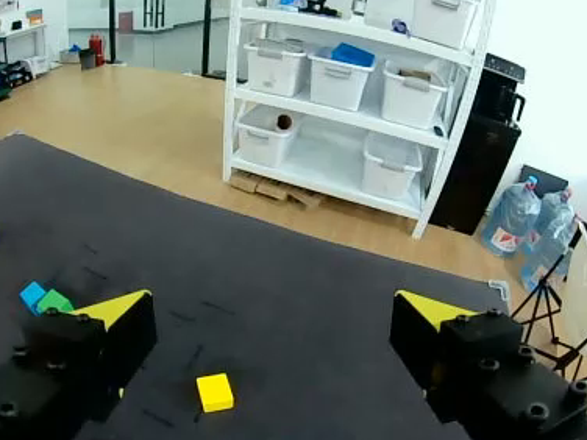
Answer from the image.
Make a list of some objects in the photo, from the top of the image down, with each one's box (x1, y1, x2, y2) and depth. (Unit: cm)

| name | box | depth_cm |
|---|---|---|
| white metal shelf | [240, 6, 473, 67] | 130.7 |
| white plastic bin | [245, 39, 306, 97] | 150.4 |
| white plastic bin | [311, 48, 375, 111] | 145.3 |
| white plastic bin | [381, 62, 448, 130] | 139.6 |
| white metal shelf | [236, 86, 448, 148] | 150.0 |
| white plastic bin | [237, 105, 301, 167] | 173.4 |
| white plastic bin | [362, 133, 423, 200] | 156.7 |
| large water bottle | [482, 176, 540, 257] | 145.1 |
| large water bottle | [520, 208, 576, 292] | 122.6 |
| blue cube | [20, 281, 47, 314] | 30.1 |
| green cube | [36, 290, 73, 314] | 27.7 |
| yellow cube | [197, 373, 234, 413] | 26.3 |

